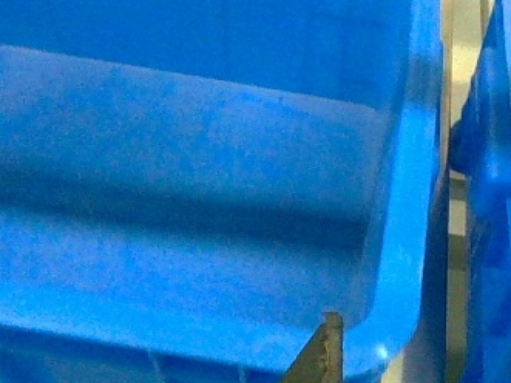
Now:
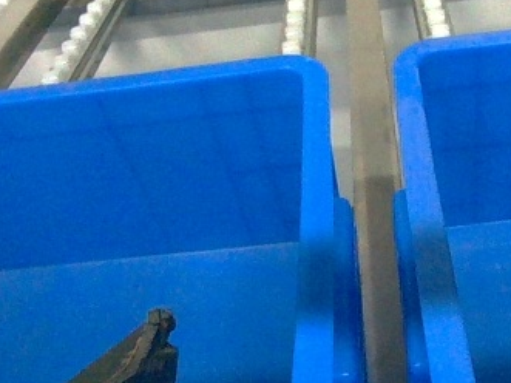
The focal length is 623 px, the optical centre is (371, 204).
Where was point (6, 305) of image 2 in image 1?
[58, 84]
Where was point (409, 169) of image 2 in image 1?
[508, 26]
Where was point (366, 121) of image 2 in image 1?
hidden
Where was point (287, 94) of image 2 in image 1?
out of view
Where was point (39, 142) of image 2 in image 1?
out of view
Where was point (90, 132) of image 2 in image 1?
out of view
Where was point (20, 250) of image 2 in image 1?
[82, 37]
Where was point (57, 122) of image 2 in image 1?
out of view
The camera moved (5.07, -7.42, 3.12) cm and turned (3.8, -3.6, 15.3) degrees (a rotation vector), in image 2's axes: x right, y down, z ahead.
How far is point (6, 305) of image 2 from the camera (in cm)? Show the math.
Same point in image 1: (58, 84)
Lens distortion: small
Corrected for the turn = (58, 84) rotated by (-3.8, 3.6, -15.3) degrees = (93, 207)
Shift in y = 207 - 305 = -98 px
Pixels from centre = 207 - 204 = 3 px
Depth = (focal length * move down - pixels from centre * move ahead) / shift = (623 * (-7.42) - 3 * 3.12) / (-98) = (-4622.66 - 9.36) / (-98) = -4632.02 / (-98) = 47.3 cm
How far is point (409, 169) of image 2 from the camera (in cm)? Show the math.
Same point in image 1: (508, 26)
Lens distortion: small
Corrected for the turn = (508, 26) rotated by (-3.8, 3.6, -15.3) degrees = (500, 33)
Shift in y = 33 - 169 = -136 px
Pixels from centre = 33 - 204 = -171 px
Depth = (focal length * move down - pixels from centre * move ahead) / shift = (623 * (-7.42) - (-171) * 3.12) / (-136) = (-4622.66 - (-533.52)) / (-136) = -4089.14 / (-136) = 30.1 cm
